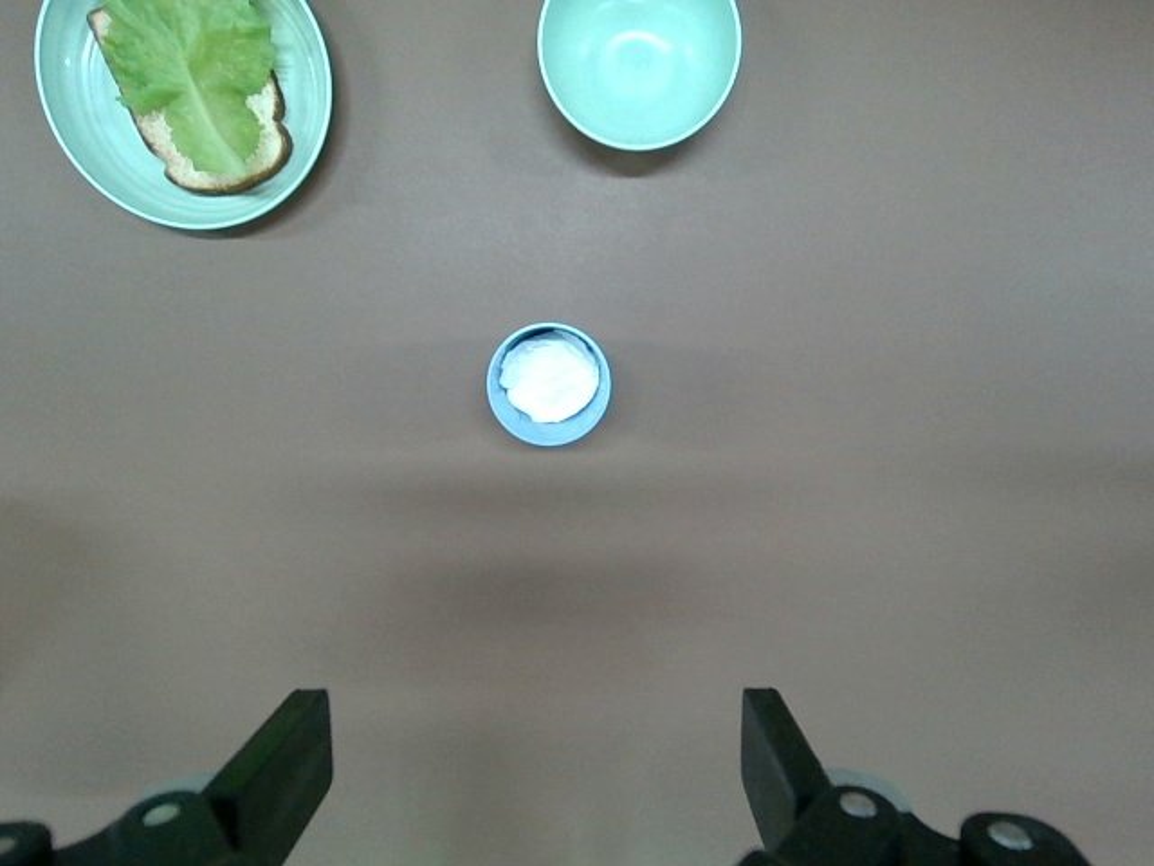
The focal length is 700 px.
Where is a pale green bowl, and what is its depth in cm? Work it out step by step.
Position in the image: (639, 69)
Edge pixels: (543, 75), (736, 75)
Size in the image = 736 - 543 = 193 px
Actual size ≈ 12.9 cm
Distance = focal length · actual size / size in the image = 700 · 12.9 / 193 = 46.8 cm
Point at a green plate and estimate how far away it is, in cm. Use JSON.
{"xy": [309, 82], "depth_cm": 49.7}
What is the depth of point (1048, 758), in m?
0.62
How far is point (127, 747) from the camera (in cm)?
59.3
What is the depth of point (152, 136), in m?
0.49
